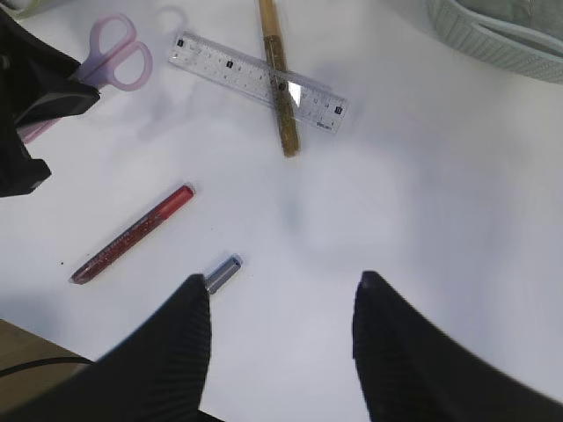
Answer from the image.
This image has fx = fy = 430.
What translation, sideways and vertical only, points the jaws at the ruler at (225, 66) (centimeters)? Just the number. Use signs: + is left and down.
4.0, -2.1
